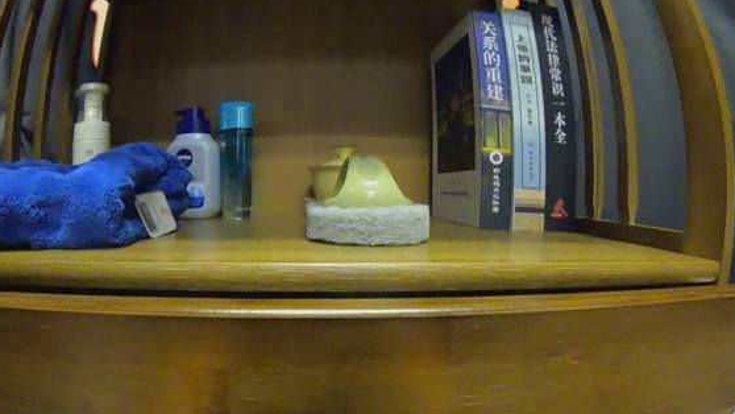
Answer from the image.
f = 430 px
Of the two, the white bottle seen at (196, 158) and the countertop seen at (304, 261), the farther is the white bottle.
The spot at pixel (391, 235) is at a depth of 0.247 meters.
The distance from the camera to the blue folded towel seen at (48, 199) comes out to 0.206 meters.
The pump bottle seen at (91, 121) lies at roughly 0.426 meters from the camera.
